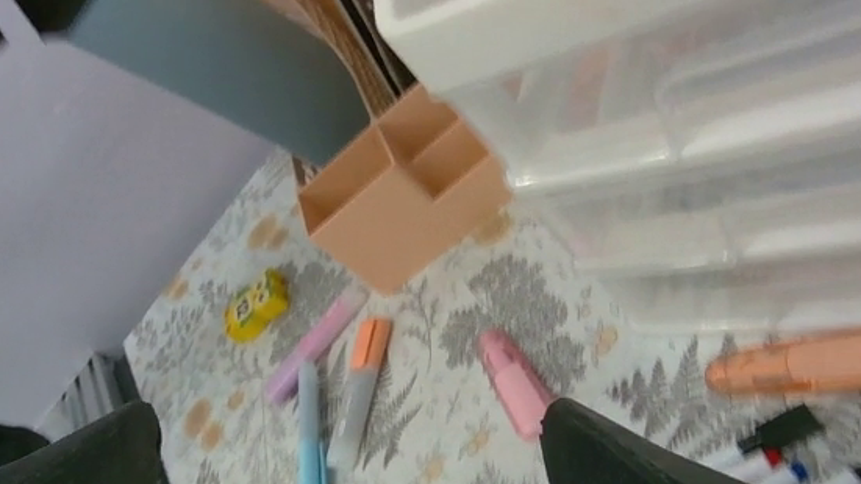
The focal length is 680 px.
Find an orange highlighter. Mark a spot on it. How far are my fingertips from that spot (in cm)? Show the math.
Where the fingertips would meet: at (349, 412), depth: about 14.9 cm
Orange highlighter: at (860, 359), depth: about 28.6 cm
Ahead = object depth - fingertip depth = 28.6 - 14.9 = 13.7 cm
Right of the fingertips: about 21.8 cm
Down from the fingertips: about -0.5 cm
Distance = sqrt(ahead^2 + right^2 + down^2) = sqrt(13.7^2 + 21.8^2 + (-0.5)^2) = 25.8 cm
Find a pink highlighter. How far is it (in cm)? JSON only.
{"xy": [514, 380], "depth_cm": 40.1}
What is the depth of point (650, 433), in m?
0.344
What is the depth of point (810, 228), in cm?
26.6
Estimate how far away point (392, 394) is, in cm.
48.4
